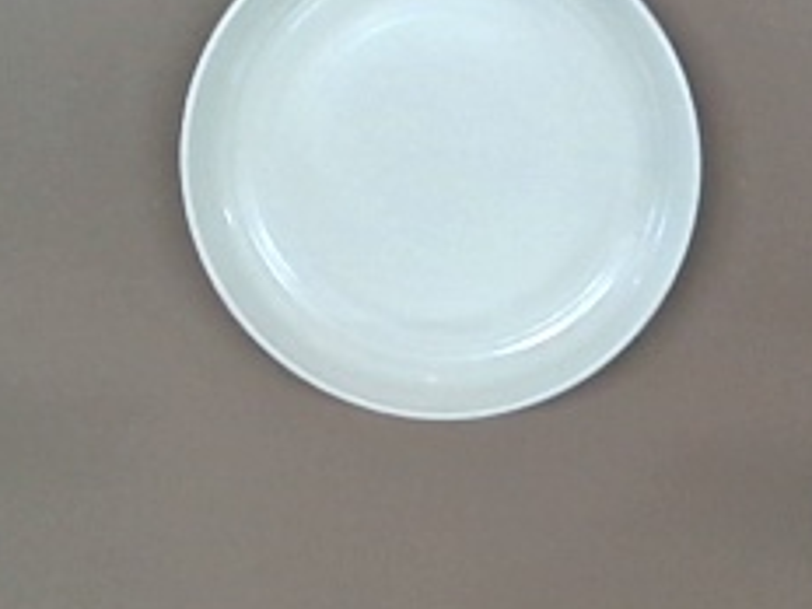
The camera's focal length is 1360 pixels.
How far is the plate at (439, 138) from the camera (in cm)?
52.6
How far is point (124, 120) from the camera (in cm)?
54.1
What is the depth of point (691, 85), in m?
0.531
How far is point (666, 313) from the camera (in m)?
0.552
